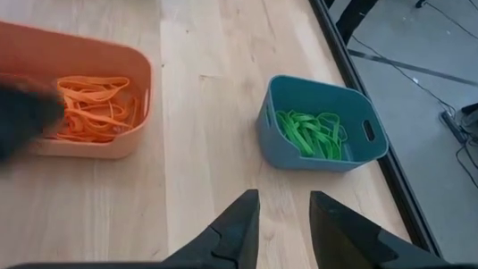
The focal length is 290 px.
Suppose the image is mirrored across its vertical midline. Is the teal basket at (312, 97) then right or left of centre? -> left
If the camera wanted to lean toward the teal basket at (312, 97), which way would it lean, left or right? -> right
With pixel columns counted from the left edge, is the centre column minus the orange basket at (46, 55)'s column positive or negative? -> positive
